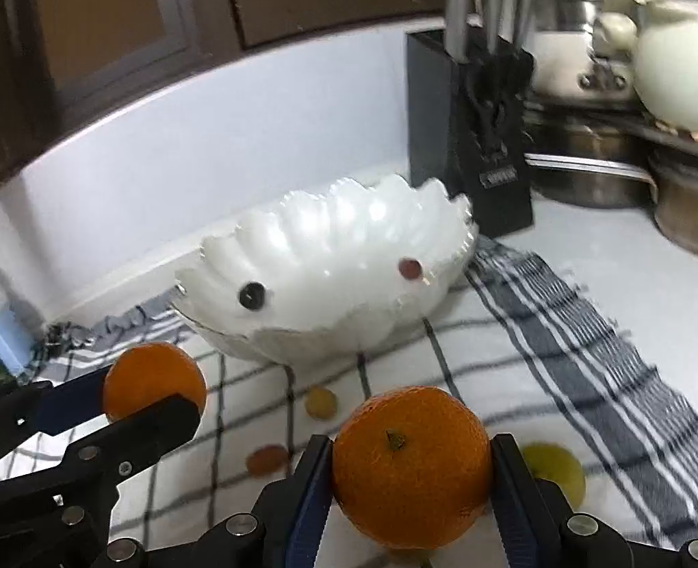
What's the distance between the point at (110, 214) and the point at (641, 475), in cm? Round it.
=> approximately 60 cm
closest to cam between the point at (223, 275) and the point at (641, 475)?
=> the point at (641, 475)
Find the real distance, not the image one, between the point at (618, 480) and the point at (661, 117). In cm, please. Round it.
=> approximately 33 cm
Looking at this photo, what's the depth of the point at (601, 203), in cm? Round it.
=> approximately 44 cm
